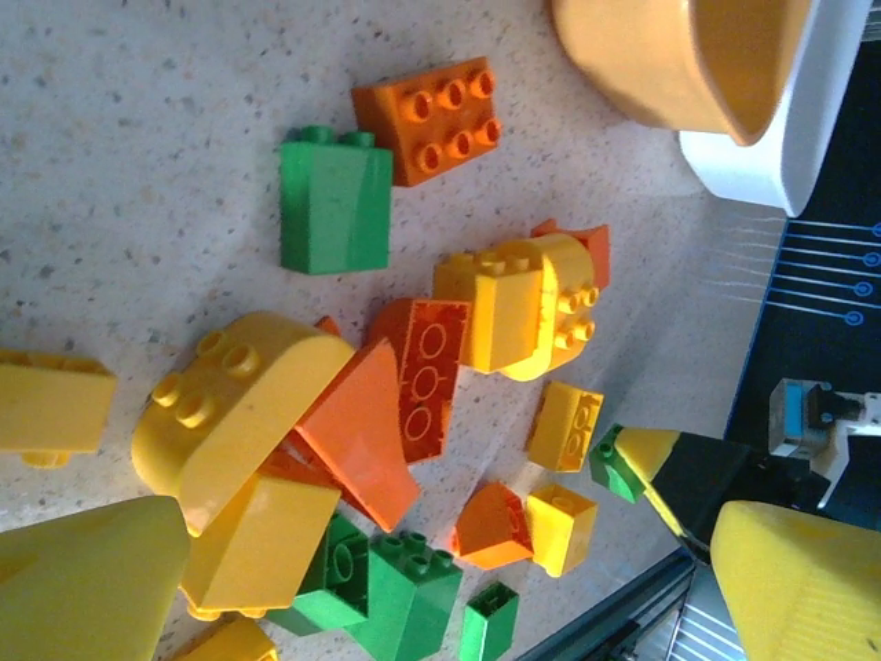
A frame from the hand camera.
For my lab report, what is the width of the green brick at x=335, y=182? 1.3 inches
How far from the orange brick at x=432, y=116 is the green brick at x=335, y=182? 1.6 inches
